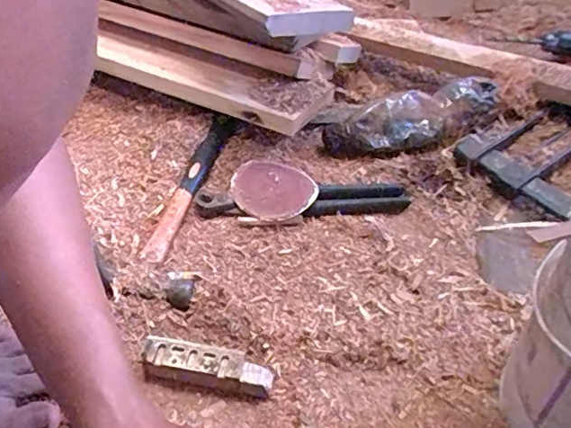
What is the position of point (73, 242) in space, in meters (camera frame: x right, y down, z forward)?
(-0.130, 0.017, 0.325)

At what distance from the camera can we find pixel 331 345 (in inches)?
18.77

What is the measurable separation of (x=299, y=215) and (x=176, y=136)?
0.188 meters

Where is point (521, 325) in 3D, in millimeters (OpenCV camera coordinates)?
(218, 104, 508)

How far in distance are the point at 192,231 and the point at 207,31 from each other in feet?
0.883

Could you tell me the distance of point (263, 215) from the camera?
1.871ft

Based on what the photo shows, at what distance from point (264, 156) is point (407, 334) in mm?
275

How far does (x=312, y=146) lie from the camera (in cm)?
68.3

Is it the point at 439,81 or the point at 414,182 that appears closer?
the point at 414,182

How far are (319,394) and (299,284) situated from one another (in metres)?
0.115

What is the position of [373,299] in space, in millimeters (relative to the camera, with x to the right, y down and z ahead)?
(84, 82, 519)

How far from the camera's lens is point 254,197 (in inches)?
22.90

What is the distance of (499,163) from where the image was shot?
0.664 metres

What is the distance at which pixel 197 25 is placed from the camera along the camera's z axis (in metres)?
0.678

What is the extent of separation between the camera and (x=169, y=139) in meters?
0.641

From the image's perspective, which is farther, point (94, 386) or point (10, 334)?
point (10, 334)

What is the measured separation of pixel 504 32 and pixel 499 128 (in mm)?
320

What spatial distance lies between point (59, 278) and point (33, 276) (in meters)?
0.014

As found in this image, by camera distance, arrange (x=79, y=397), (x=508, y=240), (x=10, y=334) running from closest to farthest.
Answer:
(x=79, y=397)
(x=10, y=334)
(x=508, y=240)

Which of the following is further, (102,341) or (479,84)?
(479,84)

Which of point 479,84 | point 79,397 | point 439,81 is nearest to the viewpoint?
point 79,397

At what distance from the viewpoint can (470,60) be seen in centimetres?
74.7

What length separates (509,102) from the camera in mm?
691
